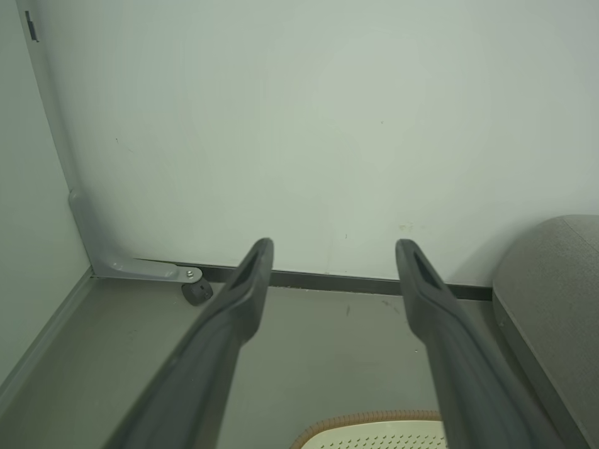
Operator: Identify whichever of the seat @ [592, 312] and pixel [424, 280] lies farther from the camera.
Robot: seat @ [592, 312]
